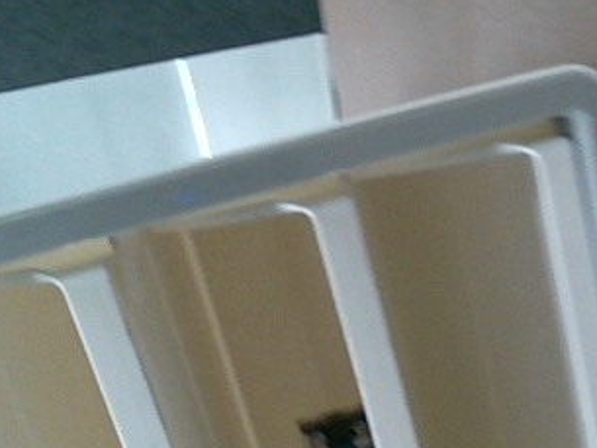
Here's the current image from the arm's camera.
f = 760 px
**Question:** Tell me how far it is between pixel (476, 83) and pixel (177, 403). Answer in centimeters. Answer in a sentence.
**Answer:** I'd say 19.4 cm.

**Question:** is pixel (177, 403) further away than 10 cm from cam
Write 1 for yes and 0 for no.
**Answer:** 1

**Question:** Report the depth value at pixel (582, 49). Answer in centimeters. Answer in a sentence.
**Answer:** That's 24.1 cm.

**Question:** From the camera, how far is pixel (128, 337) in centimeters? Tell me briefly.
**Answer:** 20.5 cm.

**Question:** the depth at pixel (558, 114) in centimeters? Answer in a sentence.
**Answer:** Pixel (558, 114) sits about 20.6 cm away.

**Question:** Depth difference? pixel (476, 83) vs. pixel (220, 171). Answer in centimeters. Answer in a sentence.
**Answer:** It's 13.9 cm deeper.

